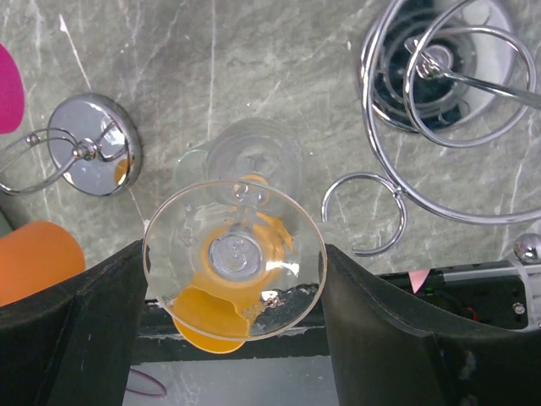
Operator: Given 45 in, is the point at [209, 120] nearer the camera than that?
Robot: yep
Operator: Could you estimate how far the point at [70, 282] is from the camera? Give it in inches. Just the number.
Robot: 3.7
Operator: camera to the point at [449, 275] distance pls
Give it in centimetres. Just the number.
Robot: 46.1
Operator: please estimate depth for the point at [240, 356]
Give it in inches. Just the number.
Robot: 23.1
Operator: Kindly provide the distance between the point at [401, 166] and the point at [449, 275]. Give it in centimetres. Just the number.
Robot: 15.1
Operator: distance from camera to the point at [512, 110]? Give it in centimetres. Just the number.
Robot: 38.5
